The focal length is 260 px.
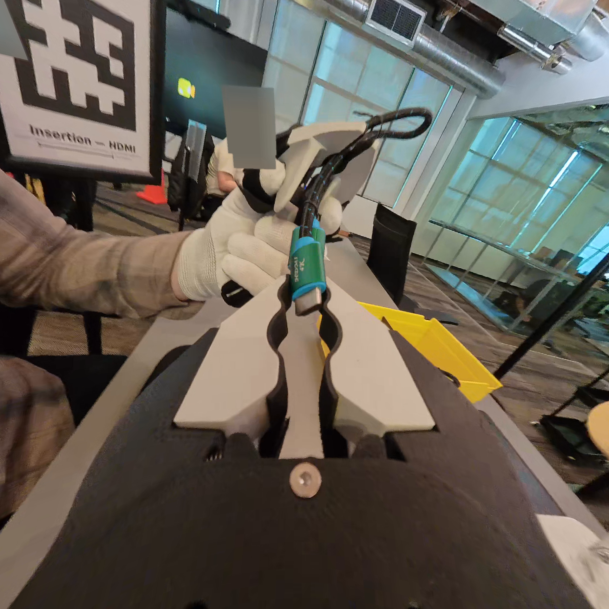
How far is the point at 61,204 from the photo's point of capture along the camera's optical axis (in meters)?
1.061

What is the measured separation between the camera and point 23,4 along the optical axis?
0.320 metres

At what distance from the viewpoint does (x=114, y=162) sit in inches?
18.72

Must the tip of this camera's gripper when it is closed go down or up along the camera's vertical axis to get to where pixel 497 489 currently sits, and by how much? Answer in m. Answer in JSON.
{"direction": "down", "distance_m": 0.053}

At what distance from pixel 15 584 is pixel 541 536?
13.34 inches

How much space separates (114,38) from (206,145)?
1.731 metres

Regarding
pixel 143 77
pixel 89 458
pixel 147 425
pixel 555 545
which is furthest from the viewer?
pixel 143 77

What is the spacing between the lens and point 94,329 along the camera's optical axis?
2.075ft

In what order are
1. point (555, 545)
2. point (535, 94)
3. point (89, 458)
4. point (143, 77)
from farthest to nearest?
point (535, 94) > point (143, 77) > point (555, 545) > point (89, 458)

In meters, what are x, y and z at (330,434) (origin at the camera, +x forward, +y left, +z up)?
(0.378, -0.038, -0.192)

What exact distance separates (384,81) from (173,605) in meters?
5.678

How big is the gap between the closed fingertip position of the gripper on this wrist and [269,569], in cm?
12.6

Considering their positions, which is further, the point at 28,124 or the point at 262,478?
the point at 28,124

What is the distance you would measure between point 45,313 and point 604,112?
5816mm

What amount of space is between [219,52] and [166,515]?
12.831ft

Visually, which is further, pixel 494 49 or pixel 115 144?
pixel 494 49

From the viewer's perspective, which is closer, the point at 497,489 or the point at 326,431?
the point at 497,489

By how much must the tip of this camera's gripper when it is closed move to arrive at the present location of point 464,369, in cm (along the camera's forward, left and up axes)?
(37.1, -32.8, -14.8)

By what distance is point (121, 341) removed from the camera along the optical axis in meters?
1.319

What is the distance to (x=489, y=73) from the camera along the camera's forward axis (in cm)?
360.2

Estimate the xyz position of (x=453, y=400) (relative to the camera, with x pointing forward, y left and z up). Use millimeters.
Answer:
(70, -41, -26)

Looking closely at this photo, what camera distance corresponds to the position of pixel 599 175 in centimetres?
458.2

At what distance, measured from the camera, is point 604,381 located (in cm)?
303.2

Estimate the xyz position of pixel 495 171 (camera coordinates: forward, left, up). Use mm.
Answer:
(4725, -3534, 2461)

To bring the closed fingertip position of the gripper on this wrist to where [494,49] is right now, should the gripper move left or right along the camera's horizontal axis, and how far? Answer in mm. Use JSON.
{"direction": "right", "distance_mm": 2783}

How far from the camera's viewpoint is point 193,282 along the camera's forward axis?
0.885ft

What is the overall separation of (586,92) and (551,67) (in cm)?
53.0
